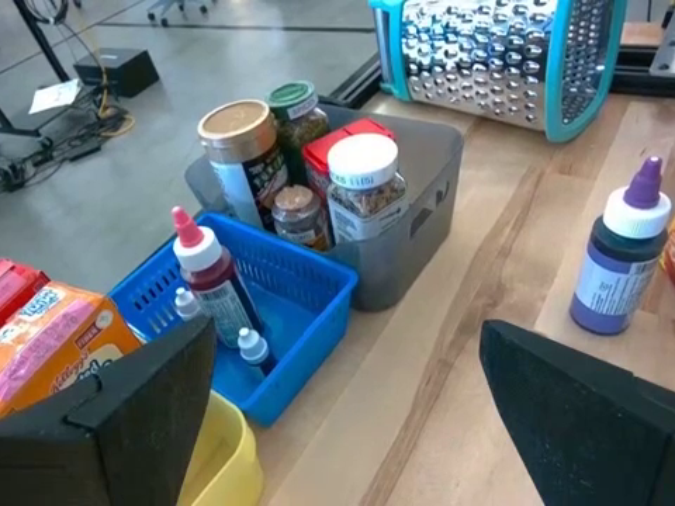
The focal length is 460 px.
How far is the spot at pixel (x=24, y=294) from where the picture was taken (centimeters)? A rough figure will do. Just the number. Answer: 24
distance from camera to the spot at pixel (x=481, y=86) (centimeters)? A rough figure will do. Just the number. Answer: 45
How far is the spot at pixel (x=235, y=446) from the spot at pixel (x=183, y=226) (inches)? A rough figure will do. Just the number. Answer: 5
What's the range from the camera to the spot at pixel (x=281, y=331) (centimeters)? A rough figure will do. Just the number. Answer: 34
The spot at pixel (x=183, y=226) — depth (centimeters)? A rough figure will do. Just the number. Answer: 27
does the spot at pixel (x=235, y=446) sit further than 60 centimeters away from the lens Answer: nope
